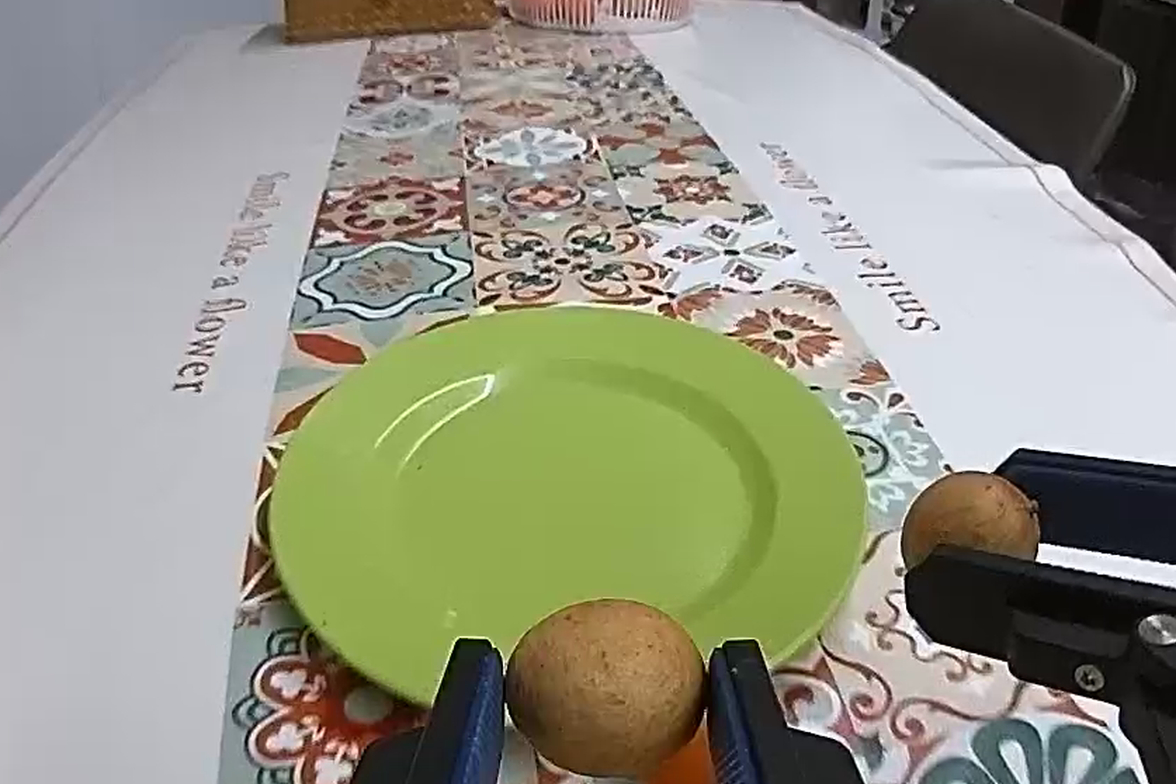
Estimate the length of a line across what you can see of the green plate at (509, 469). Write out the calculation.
Actual size ≈ 21.8 cm
Edges: (269, 529), (858, 461)
Size in the image = sqrt((858 - 269)^2 + (529 - 461)^2) = 593 px
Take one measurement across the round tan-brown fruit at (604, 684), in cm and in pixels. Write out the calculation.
Actual size ≈ 2.5 cm
Edges: (599, 774), (609, 600)
Size in the image = sqrt((609 - 599)^2 + (774 - 600)^2) = 174 px
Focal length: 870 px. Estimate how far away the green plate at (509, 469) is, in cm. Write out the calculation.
Depth = focal length * actual size / size in the image = 870 * 21.8 / 593 = 32.0 cm
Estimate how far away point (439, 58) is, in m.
0.821
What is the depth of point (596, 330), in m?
0.386
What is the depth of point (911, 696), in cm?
26.2
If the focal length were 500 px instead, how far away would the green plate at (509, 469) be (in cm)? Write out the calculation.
Depth = focal length * actual size / size in the image = 500 * 21.8 / 593 = 18.4 cm
